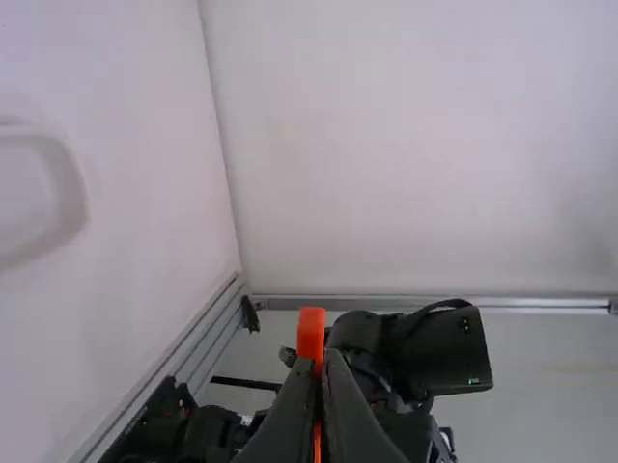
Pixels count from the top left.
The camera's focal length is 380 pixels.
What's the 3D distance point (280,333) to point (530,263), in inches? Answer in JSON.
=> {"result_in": 27.1}
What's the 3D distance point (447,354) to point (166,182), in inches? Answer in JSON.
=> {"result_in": 24.8}
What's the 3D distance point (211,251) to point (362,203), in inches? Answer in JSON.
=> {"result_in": 15.3}
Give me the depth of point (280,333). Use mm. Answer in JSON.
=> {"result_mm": 1080}
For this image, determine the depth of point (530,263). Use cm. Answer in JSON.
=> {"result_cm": 93.7}
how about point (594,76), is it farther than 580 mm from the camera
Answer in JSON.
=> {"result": true}
